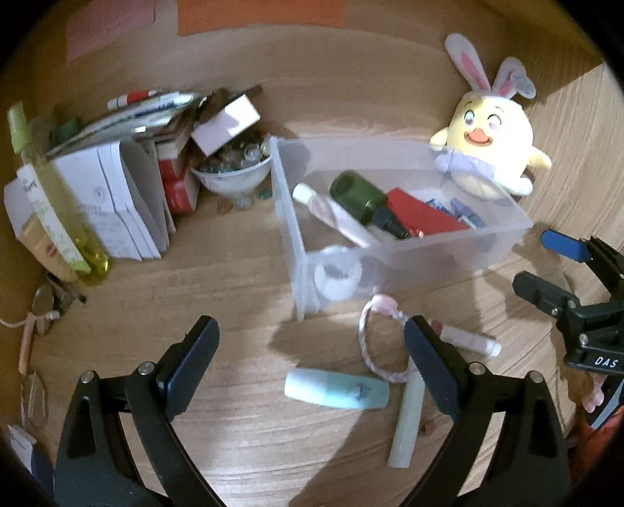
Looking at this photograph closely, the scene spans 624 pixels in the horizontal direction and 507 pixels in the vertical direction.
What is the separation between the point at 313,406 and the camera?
0.468 feet

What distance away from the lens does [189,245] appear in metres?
0.232

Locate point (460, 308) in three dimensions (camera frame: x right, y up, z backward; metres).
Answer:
(0.143, -0.053, -0.196)

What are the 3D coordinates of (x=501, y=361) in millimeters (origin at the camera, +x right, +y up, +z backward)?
(178, -101, -156)

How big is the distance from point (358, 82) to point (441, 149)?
149 mm

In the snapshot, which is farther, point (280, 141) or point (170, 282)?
point (280, 141)

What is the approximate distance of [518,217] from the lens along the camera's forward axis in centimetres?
19.6

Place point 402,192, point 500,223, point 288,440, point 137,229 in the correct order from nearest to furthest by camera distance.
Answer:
1. point 288,440
2. point 137,229
3. point 500,223
4. point 402,192

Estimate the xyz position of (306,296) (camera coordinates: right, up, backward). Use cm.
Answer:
(-0.4, -2.9, -16.0)

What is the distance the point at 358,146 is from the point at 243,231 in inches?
6.18

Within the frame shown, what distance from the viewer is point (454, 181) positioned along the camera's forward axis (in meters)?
0.293

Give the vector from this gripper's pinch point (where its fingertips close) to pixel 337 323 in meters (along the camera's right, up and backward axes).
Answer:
(0.020, -0.022, -0.056)

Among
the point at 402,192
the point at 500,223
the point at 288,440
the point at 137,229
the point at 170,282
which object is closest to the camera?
the point at 288,440

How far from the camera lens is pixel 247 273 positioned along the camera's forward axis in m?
0.214

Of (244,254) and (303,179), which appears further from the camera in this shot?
(303,179)

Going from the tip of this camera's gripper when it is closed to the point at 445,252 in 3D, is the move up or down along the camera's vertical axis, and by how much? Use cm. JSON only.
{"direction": "up", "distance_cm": 3.6}

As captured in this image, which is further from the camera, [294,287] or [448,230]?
[448,230]

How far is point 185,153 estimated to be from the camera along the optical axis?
0.222 m

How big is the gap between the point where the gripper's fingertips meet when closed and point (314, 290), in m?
0.029

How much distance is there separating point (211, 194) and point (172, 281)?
0.134 metres

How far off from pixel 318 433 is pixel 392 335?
0.097 meters

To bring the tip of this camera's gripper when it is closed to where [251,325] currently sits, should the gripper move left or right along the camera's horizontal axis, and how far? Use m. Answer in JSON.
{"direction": "left", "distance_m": 0.048}

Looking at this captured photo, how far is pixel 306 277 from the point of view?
0.456 ft

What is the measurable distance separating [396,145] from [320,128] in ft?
0.395

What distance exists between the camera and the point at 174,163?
20.1 centimetres

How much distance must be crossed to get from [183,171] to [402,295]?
25.5cm

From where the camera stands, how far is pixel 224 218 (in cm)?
26.0
